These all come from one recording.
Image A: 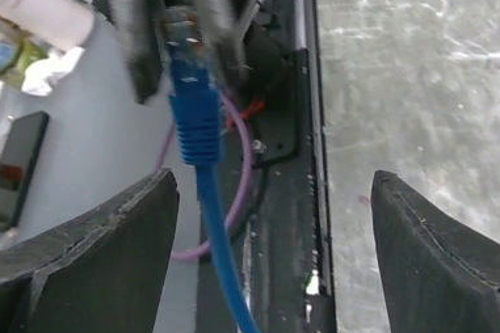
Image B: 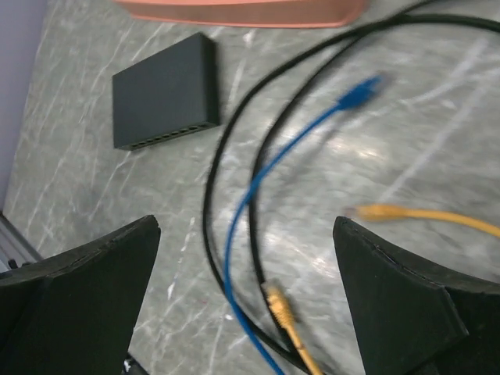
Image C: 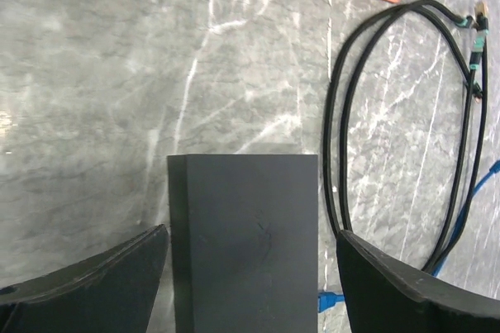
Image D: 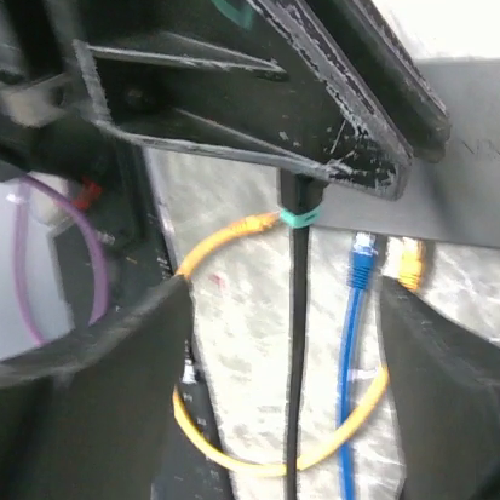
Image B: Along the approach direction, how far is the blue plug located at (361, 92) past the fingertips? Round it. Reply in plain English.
13 cm from the fingertips.
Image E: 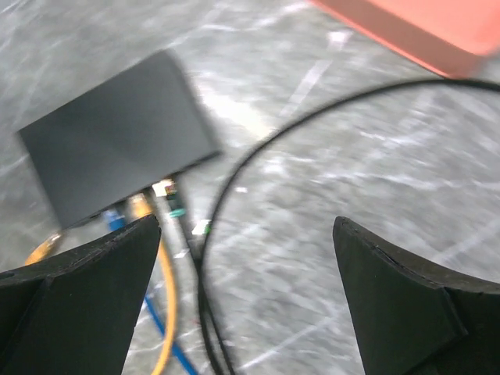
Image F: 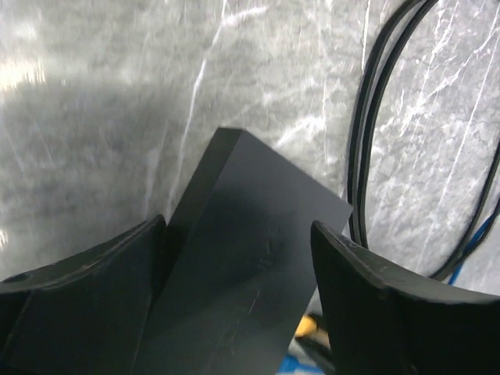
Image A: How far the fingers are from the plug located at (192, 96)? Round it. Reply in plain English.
That's about 4 cm.
